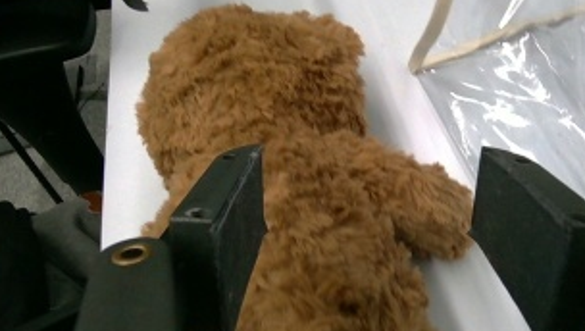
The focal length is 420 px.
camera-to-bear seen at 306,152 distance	0.19 m
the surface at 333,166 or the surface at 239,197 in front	the surface at 239,197
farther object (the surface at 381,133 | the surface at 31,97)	the surface at 31,97
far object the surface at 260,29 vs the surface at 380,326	the surface at 260,29
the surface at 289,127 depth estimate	0.20 m
